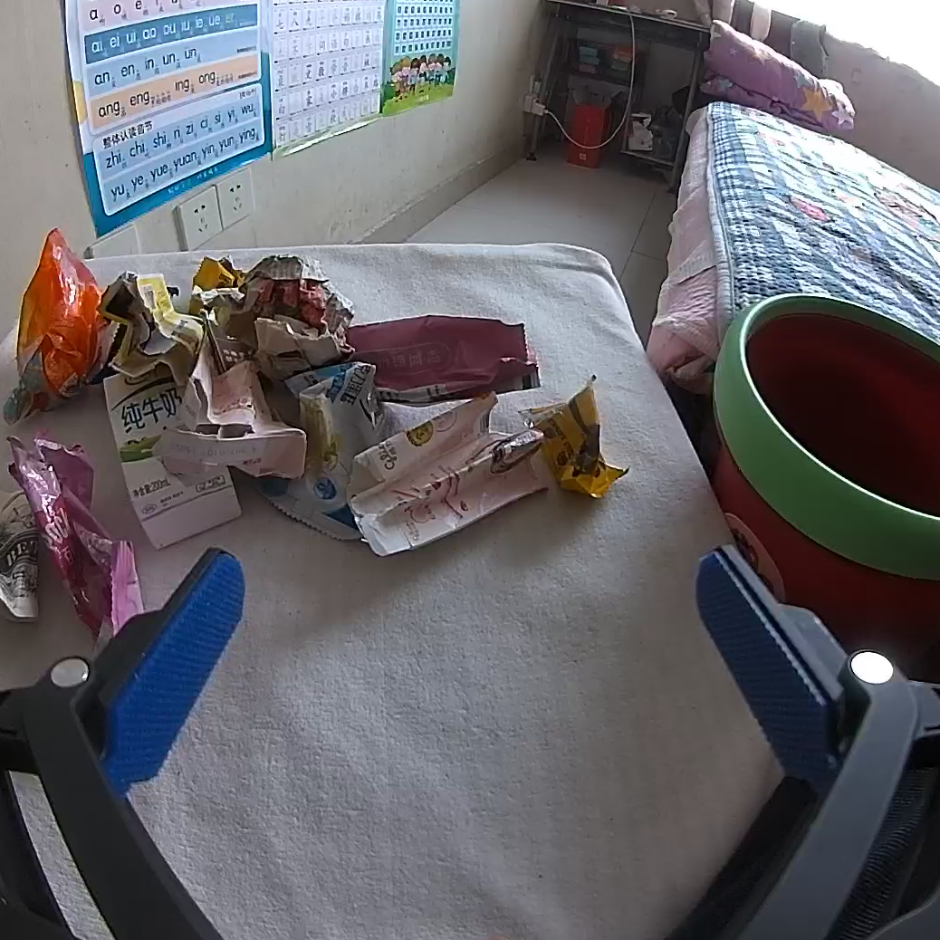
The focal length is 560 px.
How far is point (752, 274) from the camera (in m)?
0.431
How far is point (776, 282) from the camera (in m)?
0.421
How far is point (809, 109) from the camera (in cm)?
155.7
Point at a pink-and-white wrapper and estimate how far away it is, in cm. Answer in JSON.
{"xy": [54, 474], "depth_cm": 21.9}
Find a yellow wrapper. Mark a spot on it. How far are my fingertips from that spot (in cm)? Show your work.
Where the fingertips would meet: at (475, 548), depth ≈ 12.9 cm
Yellow wrapper: at (572, 426), depth ≈ 29.9 cm
Forward = object depth - fingertip depth = 29.9 - 12.9 = 17.0 cm
Right of the fingertips ≈ 5.4 cm
Down from the fingertips ≈ -2.0 cm
Straight-line distance = sqrt(forward^2 + right^2 + down^2) = sqrt(17.0^2 + 5.4^2 + (-2.0)^2) = 17.9 cm
